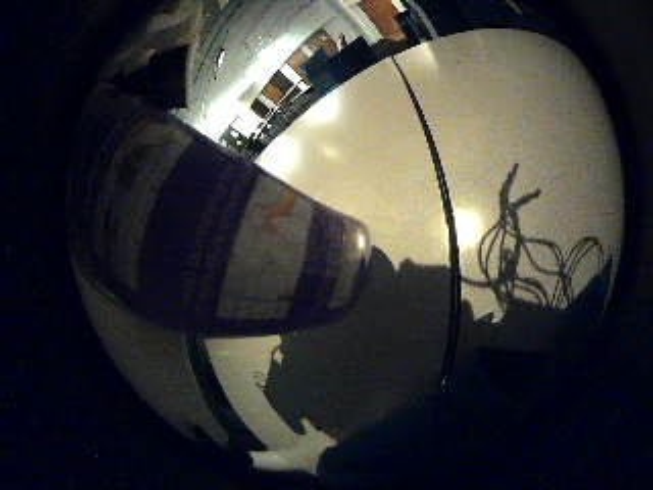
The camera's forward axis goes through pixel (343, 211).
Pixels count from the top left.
> quick q: the spot at (356, 182) under 30 centimeters from the cam? Return a boolean.
True
> what is distance of the spot at (431, 278) to the camera
(in centimeters)
Maybe 7.4 centimeters.
> how about the spot at (243, 119), is it farther than 120 centimeters from the camera
Return a boolean.
True
> depth from camera for the spot at (470, 127)
(in centimeters)
It's about 9.8 centimeters away.
> Which object, the spot at (235, 145) or the spot at (476, 215), has more distance to the camera?
I think the spot at (235, 145).
